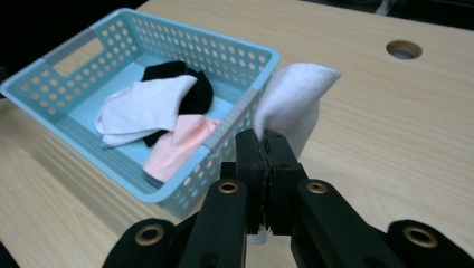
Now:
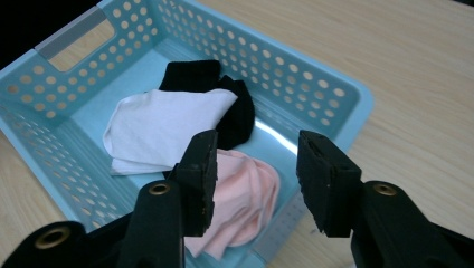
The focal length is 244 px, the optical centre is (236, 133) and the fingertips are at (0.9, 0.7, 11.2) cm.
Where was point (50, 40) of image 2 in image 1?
[54, 52]
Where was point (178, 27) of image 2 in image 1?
[152, 41]
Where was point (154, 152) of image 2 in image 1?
[136, 123]
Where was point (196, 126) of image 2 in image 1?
[167, 99]
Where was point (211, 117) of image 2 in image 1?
[178, 92]
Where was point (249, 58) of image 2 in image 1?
[203, 51]
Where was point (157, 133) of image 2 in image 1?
[137, 109]
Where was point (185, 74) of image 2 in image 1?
[158, 72]
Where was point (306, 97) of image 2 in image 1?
[246, 71]
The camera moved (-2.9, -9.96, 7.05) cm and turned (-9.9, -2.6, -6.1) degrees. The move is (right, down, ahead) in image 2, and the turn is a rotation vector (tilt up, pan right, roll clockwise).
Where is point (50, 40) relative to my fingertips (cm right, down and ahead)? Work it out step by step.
Match in image 1: (54, 52)
Lens distortion: small
Without the rotation = (54, 52) rotated by (9.9, 2.6, 6.1) degrees = (69, -14)
Disparity in y = -14 - 40 = -54 px
Pixels from centre = -14 - 133 = -147 px
Depth = (focal length × move down - pixels from centre × move ahead) / disparity = (244 × (-9.96) - (-147) × 7.05) / (-54) = (-2430.24 - (-1036.35)) / (-54) = -1393.89 / (-54) = 25.8 cm
Right of the camera ≈ -19.9 cm
Down from the camera ≈ -9.9 cm
From the fingertips = (right, down, depth) - fingertips = (-19.9, -9.9, 25.8) - (0.9, 0.7, 11.2) = (-20.8, -10.6, 14.6) cm
Would closing now pinch that exact spot? no
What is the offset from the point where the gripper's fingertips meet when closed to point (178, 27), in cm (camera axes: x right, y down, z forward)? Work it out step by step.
Match in image 1: (152, 41)
Lens distortion: small
Without the rotation = (152, 41) rotated by (9.9, 2.6, 6.1) degrees = (171, -18)
Disparity in y = -18 - 27 = -45 px
Pixels from centre = -18 - 133 = -151 px
Depth = (focal length × move down - pixels from centre × move ahead) / disparity = (244 × (-9.96) - (-151) × 7.05) / (-45) = (-2430.24 - (-1064.55)) / (-45) = -1365.69 / (-45) = 30.3 cm
Right of the camera ≈ -7.3 cm
Down from the camera ≈ -13.4 cm
From the fingertips = (right, down, depth) - fingertips = (-7.3, -13.4, 30.3) - (0.9, 0.7, 11.2) = (-8.2, -14.1, 19.1) cm
Would closing now pinch that exact spot? no
